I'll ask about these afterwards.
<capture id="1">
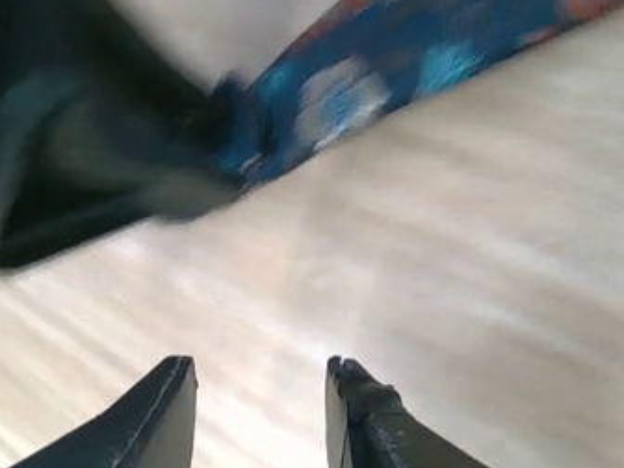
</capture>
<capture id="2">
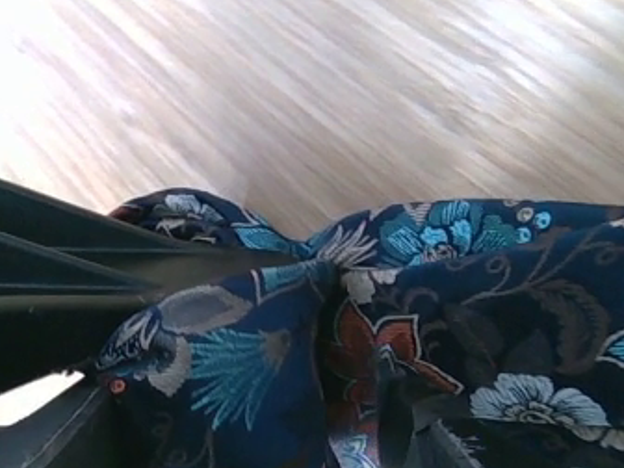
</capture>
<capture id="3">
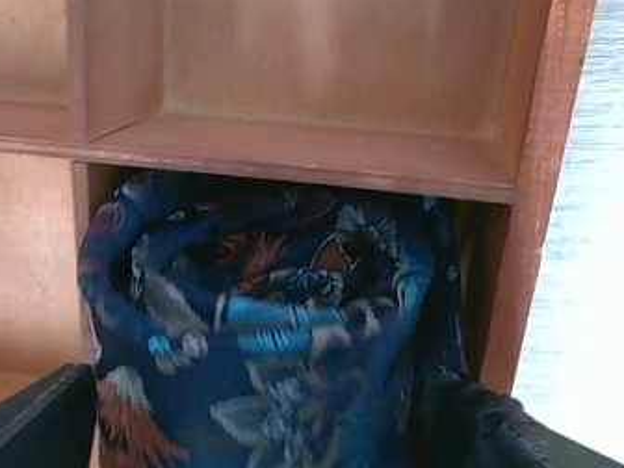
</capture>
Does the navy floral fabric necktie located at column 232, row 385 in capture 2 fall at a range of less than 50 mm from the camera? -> No.
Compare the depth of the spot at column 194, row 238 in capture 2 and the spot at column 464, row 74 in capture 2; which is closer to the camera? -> spot at column 464, row 74 in capture 2
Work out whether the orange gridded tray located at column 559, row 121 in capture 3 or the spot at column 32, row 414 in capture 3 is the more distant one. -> orange gridded tray located at column 559, row 121 in capture 3
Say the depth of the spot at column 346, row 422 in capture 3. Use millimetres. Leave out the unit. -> 119
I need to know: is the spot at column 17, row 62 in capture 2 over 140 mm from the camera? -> Yes.
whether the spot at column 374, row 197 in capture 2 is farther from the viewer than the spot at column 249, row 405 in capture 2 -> Yes.
